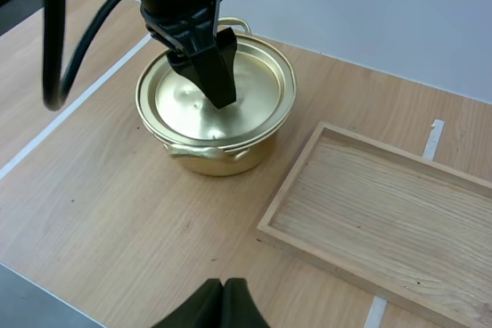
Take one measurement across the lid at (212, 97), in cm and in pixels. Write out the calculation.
Physical span ≈ 16.6 cm
Edge pixels: (141, 116), (293, 77)
Apparent span = √((293 − 141)² + (116 − 77)²) = 157 px
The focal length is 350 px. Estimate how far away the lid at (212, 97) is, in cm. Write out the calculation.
Distance from the camera = focal length × physical span / apparent span = 350 × 16.6 / 157 = 37.0 cm
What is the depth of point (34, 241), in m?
0.36
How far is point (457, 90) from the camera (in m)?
0.46
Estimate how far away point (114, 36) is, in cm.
54.8
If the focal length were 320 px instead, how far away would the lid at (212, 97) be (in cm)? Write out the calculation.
Distance from the camera = focal length × physical span / apparent span = 320 × 16.6 / 157 = 33.8 cm
